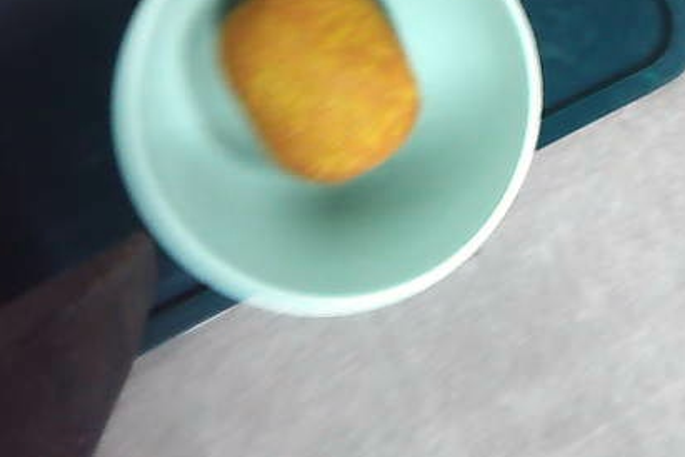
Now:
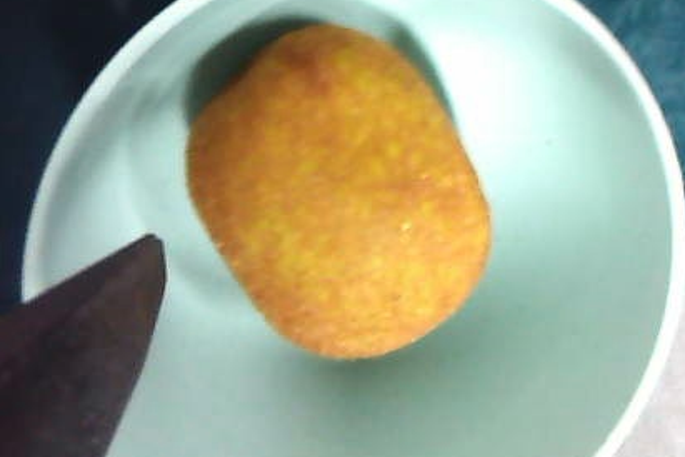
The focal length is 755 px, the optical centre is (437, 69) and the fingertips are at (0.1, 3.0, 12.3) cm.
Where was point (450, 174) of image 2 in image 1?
[388, 48]
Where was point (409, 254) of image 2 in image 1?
[360, 98]
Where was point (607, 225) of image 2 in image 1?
[493, 100]
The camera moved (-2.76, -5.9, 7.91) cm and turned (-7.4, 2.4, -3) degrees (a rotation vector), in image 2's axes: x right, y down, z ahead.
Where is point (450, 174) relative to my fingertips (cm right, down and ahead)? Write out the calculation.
In image 1: (388, 48)
Lens distortion: small
Corrected for the turn = (388, 48) rotated by (7.4, -2.4, 3) degrees = (359, -54)
Parallax in y = -54 − 174 = -228 px
Pixels from centre = -54 − 69 = -123 px
Depth = (focal length × move down − pixels from centre × move ahead) / parallax = (755 × (-5.9) − (-123) × 7.91) / (-228) = (-4454.5 − (-972.93)) / (-228) = -3481.57 / (-228) = 15.3 cm
Right of the camera = (x − centre x) × depth / focal length = (450 − 437) × 15.3 / 755 = 0.3 cm
Down from the camera = (y − centre y) × depth / focal length = (174 − 69) × 15.3 / 755 = 2.1 cm
Offset = (right, down, depth) − fingertips = (0.3, 2.1, 15.3) − (0.1, 3.0, 12.3) = (0.2, -0.9, 3.0) cm
Is that point where the fingertips would close? no
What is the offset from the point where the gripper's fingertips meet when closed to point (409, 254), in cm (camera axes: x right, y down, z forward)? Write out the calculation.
In image 1: (360, 98)
Lens distortion: small
Corrected for the turn = (360, 98) rotated by (7.4, -2.4, 3) degrees = (329, -5)
Parallax in y = -5 − 254 = -259 px
Pixels from centre = -5 − 69 = -74 px
Depth = (focal length × move down − pixels from centre × move ahead) / parallax = (755 × (-5.9) − (-74) × 7.91) / (-259) = (-4454.5 − (-585.34)) / (-259) = -3869.16 / (-259) = 14.9 cm
Right of the camera = (x − centre x) × depth / focal length = (409 − 437) × 14.9 / 755 = -0.6 cm
Down from the camera = (y − centre y) × depth / focal length = (254 − 69) × 14.9 / 755 = 3.7 cm
Offset = (right, down, depth) − fingertips = (-0.6, 3.7, 14.9) − (0.1, 3.0, 12.3) = (-0.7, 0.7, 2.6) cm
Is that point where the fingertips would close? no
